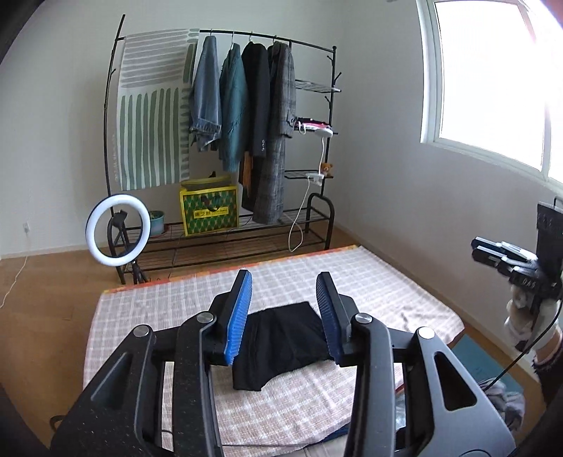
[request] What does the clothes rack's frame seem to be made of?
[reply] Black metal
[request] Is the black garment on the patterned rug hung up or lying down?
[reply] Lying down flat
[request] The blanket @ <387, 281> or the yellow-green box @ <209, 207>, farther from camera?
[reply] the yellow-green box
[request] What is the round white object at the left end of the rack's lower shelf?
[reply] It looks like a ring light.
